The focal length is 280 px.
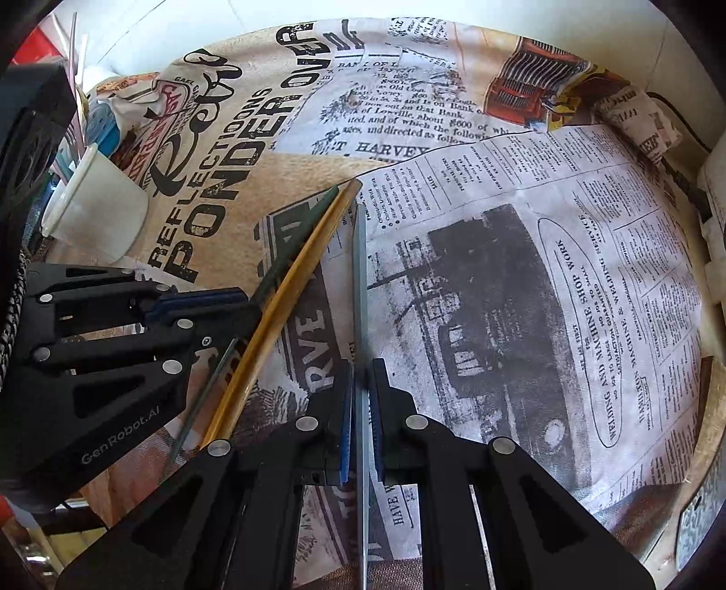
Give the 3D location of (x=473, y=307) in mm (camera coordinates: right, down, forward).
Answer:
(55, 4, 122)

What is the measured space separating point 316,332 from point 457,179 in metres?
0.115

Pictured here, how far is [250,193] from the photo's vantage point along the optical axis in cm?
17.3

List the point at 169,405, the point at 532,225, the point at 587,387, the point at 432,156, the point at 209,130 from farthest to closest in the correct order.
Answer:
the point at 209,130, the point at 432,156, the point at 532,225, the point at 587,387, the point at 169,405

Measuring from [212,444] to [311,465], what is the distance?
0.029m

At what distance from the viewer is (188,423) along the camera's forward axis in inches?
5.28

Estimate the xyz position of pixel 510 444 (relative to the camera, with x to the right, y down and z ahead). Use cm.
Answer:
(4.4, 4.1, 6.2)

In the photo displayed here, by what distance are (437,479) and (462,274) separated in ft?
0.316

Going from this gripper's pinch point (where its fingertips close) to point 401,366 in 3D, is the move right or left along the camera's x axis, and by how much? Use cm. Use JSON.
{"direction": "right", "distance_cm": 2.0}

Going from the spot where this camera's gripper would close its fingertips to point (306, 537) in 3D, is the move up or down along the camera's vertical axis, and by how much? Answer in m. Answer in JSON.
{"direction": "down", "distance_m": 0.087}

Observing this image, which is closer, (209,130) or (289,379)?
(289,379)

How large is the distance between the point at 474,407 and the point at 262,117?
0.265 metres

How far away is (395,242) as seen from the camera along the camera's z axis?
0.140 m

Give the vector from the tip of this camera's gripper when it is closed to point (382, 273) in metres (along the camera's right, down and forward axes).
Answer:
(0.012, -0.049, 0.007)

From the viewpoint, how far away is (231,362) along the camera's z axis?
0.460ft

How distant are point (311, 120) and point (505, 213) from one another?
0.158 metres

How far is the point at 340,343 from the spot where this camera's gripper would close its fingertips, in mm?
18

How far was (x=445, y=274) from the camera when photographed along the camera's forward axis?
12.9 cm

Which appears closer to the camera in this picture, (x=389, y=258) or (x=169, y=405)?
(x=169, y=405)

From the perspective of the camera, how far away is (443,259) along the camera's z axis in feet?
0.430

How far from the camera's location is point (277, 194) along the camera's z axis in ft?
0.548

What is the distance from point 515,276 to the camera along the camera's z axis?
0.397 ft

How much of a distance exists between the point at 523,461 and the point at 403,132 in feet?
0.616

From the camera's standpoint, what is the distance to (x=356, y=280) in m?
0.136

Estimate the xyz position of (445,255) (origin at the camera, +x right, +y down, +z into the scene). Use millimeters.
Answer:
(45, -22, 132)

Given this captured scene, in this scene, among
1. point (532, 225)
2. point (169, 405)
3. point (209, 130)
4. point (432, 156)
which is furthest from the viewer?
point (209, 130)

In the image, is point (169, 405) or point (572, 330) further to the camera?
point (572, 330)
